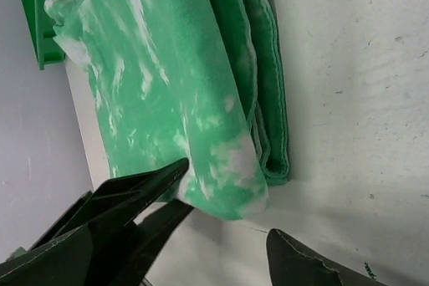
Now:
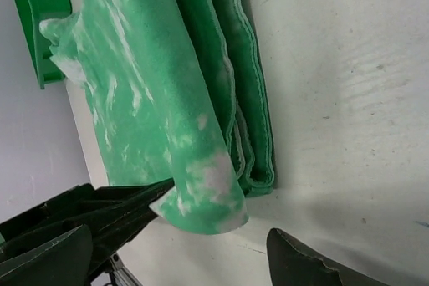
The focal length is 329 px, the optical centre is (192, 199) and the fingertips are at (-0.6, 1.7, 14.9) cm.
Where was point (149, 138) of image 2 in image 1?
[159, 122]
